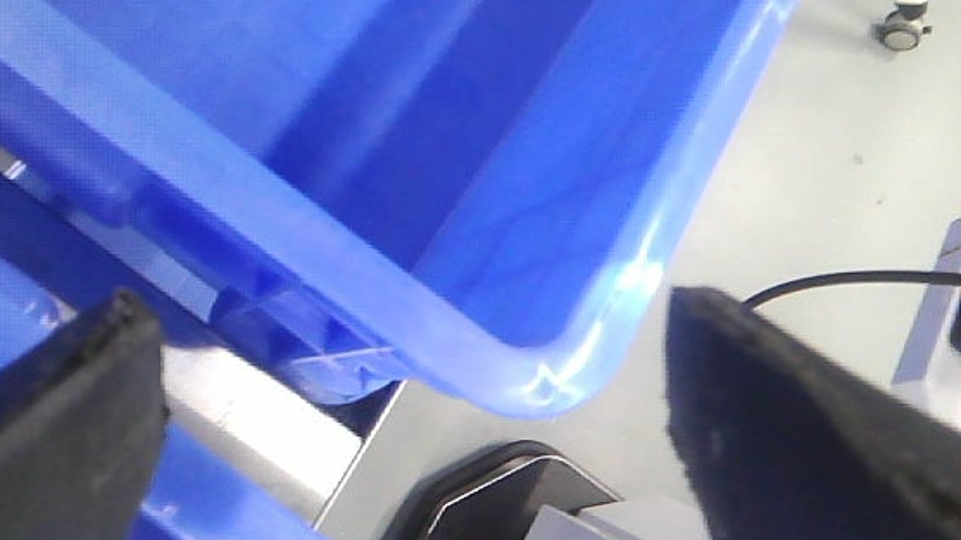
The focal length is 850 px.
(1) Give the straight-line distance between the blue crate near (402, 49) and the tool tip. Measure in m. Round it. Format: JSON
Solution: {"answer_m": 0.28}
